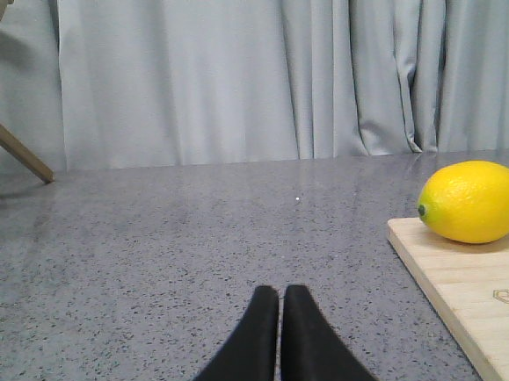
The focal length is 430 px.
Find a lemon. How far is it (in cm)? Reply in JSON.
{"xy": [473, 202], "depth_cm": 31.4}
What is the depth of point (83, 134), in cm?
68.2
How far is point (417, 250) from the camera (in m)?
0.338
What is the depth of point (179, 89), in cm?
68.4
